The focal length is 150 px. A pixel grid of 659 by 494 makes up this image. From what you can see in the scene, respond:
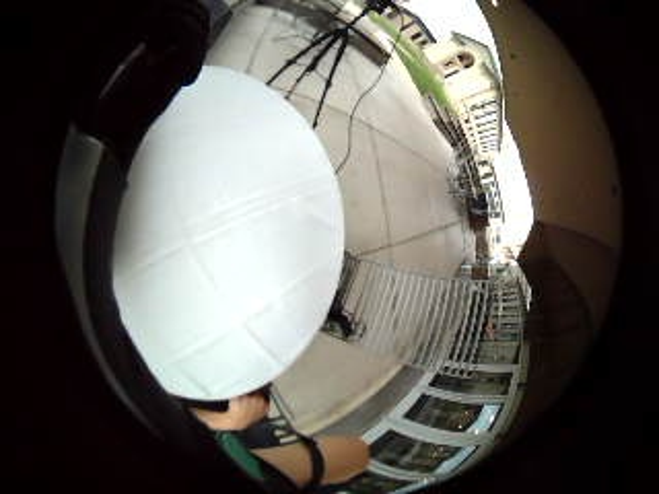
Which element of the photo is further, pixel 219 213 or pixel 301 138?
pixel 301 138

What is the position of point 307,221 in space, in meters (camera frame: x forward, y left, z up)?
(0.332, 0.058, 0.036)

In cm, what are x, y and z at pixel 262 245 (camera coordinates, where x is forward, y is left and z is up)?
(27.7, 13.6, -1.5)

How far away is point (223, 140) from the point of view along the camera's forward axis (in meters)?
0.237

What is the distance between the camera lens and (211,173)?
22.7cm

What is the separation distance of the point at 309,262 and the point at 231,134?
12.76 inches

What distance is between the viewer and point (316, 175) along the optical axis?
34.8cm

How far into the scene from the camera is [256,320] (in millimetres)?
255

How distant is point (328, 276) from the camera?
0.352 m

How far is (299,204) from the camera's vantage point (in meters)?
0.324

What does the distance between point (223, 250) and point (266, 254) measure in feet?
0.263

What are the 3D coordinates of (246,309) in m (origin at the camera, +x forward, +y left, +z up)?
(0.247, 0.164, -0.133)

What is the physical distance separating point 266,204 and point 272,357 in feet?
1.035

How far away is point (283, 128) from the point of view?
308 millimetres

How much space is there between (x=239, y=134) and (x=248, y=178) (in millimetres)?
106

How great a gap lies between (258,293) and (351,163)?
142.3 cm

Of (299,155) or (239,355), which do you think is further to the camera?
(299,155)

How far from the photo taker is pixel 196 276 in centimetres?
20.4

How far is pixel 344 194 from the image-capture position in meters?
1.302

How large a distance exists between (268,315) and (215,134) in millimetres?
384
